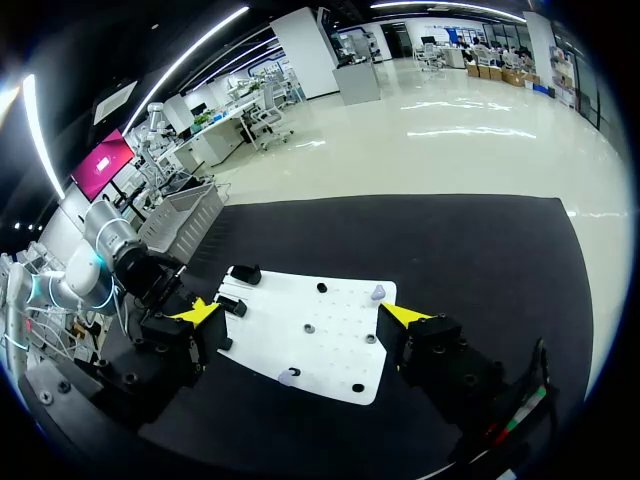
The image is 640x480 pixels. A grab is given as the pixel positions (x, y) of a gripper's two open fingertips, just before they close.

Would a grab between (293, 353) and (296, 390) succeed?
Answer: Yes

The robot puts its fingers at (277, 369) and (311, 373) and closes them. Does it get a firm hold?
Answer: No

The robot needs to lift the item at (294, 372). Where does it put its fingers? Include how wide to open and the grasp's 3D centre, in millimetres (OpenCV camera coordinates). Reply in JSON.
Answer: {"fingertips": [[294, 360], [296, 383]], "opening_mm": 32, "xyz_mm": [-15, 169, 218]}

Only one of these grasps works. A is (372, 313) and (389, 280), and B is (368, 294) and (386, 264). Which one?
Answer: A

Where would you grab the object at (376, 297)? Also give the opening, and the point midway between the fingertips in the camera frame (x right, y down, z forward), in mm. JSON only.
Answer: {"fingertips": [[368, 289], [389, 304]], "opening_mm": 36, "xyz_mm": [87, 78, 244]}

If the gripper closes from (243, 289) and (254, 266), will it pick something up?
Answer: Yes

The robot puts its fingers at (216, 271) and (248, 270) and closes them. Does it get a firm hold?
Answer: No

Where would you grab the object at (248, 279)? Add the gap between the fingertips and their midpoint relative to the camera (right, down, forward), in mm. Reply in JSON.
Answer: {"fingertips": [[247, 260], [253, 295]], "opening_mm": 78, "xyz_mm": [-97, 73, 343]}

